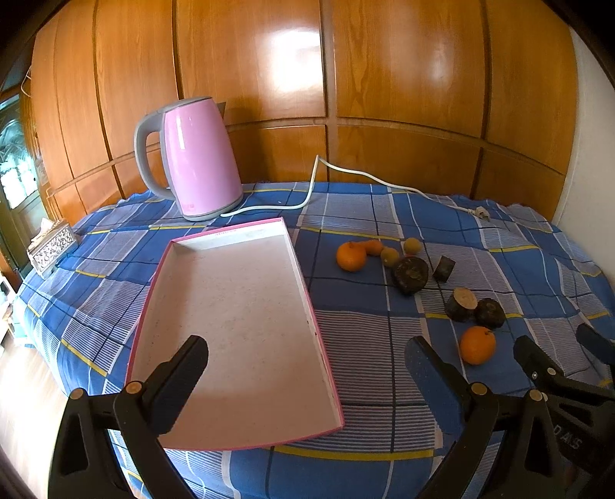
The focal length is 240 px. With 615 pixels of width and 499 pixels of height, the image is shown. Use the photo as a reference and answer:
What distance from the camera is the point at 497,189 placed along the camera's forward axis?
45.4 centimetres

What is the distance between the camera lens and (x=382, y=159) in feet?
1.596

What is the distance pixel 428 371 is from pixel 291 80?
1.832 feet

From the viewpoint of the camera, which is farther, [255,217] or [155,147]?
[155,147]

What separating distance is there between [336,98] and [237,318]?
0.479 meters

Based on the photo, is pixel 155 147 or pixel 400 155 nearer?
pixel 400 155

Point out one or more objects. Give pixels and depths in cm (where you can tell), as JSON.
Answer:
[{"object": "glossy wood panels", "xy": [292, 58]}, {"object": "kettle", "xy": [200, 157], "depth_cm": 36.1}]

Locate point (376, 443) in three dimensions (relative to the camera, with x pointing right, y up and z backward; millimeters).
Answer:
(55, -137, -140)

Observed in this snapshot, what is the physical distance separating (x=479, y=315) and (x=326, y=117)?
0.485 metres

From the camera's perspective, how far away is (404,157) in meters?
0.473

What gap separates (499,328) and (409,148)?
1.403ft

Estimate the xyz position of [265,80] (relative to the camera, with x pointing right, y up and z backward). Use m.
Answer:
(-0.090, 0.420, -0.402)

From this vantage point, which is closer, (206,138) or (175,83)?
(206,138)

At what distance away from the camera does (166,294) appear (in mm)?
273

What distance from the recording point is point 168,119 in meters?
0.302

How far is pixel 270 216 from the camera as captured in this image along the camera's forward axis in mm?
412

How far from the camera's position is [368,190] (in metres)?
0.477

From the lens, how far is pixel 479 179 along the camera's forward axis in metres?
0.454
